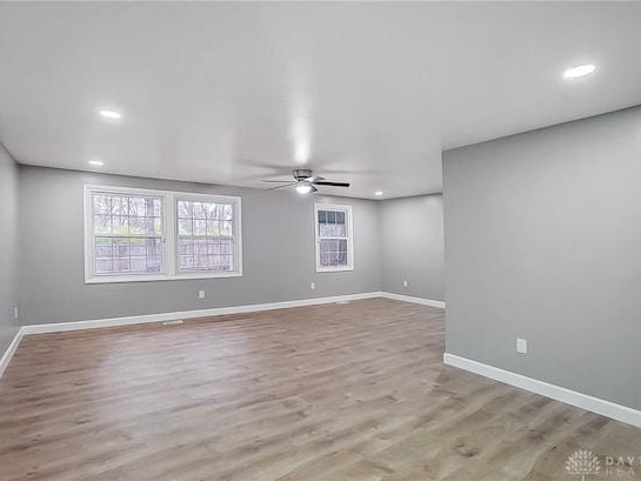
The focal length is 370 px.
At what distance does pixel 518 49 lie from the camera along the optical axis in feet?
6.59

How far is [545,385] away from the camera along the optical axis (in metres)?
3.21

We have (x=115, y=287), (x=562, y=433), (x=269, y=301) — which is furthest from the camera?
(x=269, y=301)

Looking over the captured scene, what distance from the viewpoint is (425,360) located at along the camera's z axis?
13.4 feet

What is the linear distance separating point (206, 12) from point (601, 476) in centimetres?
320

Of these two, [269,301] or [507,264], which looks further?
[269,301]

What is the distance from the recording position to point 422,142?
3886 millimetres

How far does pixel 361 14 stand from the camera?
5.51 ft

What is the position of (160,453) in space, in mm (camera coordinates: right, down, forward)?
(-995, 1325, 2268)

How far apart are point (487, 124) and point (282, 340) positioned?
3533 millimetres

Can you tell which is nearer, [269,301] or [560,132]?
[560,132]

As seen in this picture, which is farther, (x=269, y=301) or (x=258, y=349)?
(x=269, y=301)

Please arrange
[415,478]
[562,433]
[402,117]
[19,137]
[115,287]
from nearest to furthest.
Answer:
[415,478] → [562,433] → [402,117] → [19,137] → [115,287]

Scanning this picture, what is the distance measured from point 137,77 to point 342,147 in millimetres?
2290

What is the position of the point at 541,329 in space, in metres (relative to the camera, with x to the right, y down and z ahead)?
(1.96, 0.79, 3.25)

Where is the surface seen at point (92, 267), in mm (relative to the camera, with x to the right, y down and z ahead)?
(-3476, 412, 5543)

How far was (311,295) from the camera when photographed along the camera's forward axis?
7932mm

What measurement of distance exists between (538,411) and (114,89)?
156 inches

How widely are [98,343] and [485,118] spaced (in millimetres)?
5115

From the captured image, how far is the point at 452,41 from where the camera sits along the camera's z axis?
6.31ft

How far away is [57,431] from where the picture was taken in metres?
2.53

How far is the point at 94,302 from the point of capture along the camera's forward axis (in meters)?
5.54

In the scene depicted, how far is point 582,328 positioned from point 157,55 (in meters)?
3.66
